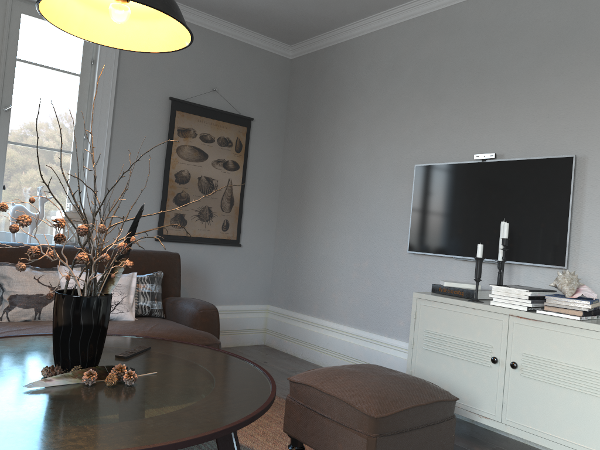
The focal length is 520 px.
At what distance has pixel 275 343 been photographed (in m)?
4.61

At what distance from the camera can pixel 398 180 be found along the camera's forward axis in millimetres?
3729

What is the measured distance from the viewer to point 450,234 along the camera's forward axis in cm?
331

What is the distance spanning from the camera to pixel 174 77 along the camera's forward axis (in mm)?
4140

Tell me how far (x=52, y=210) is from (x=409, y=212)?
8.20ft

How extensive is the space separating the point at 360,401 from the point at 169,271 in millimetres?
1912

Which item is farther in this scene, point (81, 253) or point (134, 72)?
point (134, 72)

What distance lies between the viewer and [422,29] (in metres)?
3.68

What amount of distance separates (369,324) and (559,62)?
83.0 inches

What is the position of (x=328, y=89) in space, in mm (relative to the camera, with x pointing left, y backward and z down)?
(-241, -4413, -1118)

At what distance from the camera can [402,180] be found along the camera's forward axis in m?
3.70

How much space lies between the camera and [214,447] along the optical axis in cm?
238

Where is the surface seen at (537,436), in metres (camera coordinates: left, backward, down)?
(-1.05, -2.31, 0.95)

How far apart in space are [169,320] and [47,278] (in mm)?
787

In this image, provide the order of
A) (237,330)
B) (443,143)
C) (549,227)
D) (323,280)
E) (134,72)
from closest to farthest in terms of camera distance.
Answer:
(549,227) → (443,143) → (134,72) → (323,280) → (237,330)

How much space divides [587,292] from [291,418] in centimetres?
146

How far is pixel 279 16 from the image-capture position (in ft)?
13.6

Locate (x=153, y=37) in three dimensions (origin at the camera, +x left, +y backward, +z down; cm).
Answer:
(56, -198, -70)

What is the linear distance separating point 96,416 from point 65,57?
3044mm

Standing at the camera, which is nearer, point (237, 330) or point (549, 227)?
point (549, 227)

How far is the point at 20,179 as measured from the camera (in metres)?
3.51

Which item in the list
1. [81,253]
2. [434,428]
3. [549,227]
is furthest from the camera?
[549,227]
